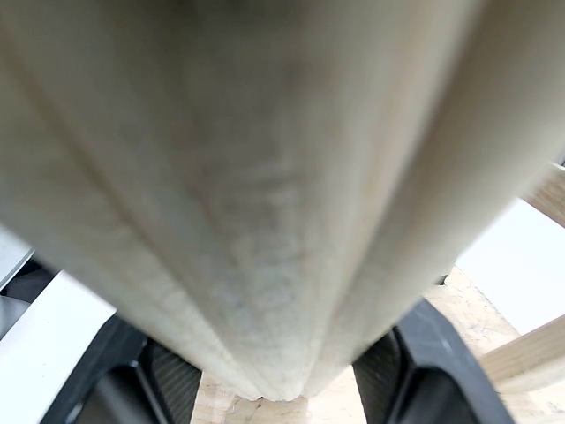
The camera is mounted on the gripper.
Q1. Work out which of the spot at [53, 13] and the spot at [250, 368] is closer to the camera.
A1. spot at [53, 13]

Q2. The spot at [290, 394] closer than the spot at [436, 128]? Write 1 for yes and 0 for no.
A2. 0

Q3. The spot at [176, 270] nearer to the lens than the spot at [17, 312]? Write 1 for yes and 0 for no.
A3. 1

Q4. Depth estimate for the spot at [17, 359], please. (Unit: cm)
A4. 15.9

